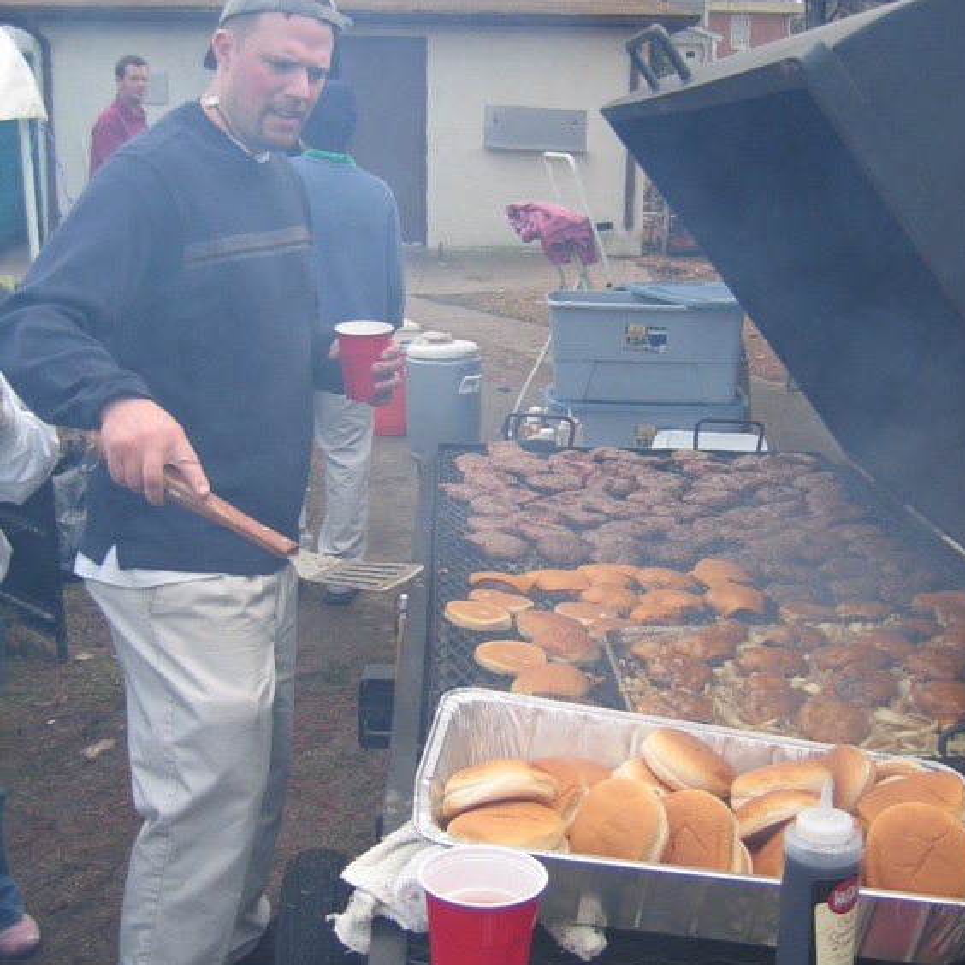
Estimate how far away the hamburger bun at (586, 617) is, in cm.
341.7
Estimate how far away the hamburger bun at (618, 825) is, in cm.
186.6
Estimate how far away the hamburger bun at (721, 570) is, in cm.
376.4
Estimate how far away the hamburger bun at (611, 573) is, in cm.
376.0
